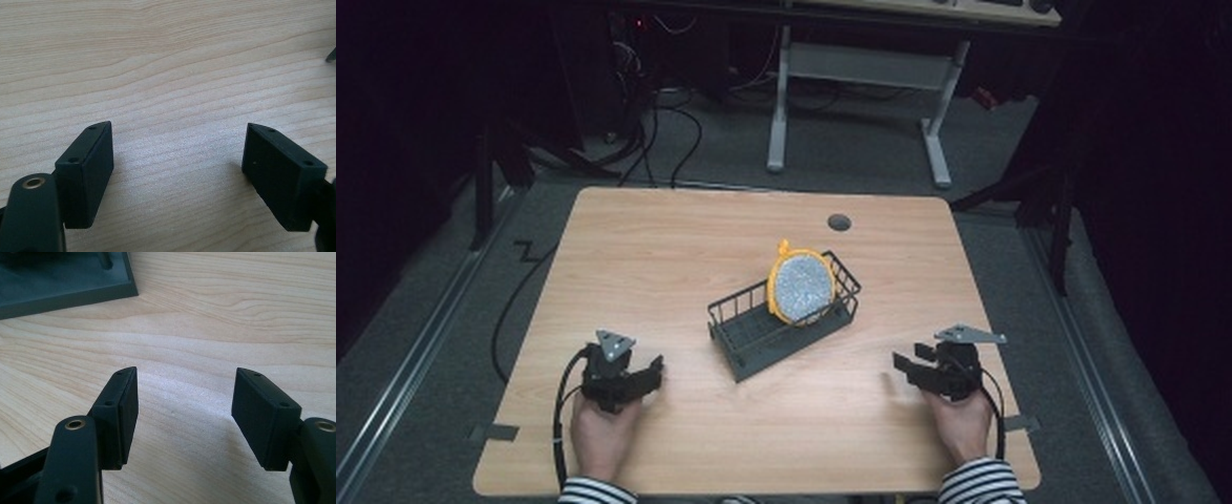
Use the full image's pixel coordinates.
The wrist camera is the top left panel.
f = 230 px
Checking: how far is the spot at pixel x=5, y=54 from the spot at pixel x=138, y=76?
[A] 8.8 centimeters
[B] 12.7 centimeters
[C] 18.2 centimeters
A
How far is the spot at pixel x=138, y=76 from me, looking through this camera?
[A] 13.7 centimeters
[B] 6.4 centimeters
A
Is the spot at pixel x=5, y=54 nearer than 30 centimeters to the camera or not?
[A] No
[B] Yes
B
